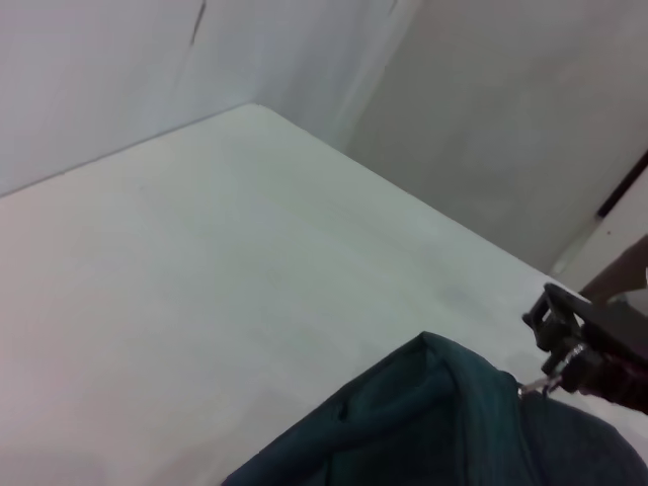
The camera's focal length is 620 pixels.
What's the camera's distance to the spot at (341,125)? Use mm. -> 1502 mm, roughly.
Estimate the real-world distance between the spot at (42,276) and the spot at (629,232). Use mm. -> Around 1585 mm.
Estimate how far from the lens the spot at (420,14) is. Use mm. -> Looks like 1566 mm.
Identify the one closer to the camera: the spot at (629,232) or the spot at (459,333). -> The spot at (459,333) is in front.
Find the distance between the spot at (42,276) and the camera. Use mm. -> Maybe 421 mm.
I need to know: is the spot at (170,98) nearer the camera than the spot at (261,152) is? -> yes
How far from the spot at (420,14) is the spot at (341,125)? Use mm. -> They're about 357 mm apart.
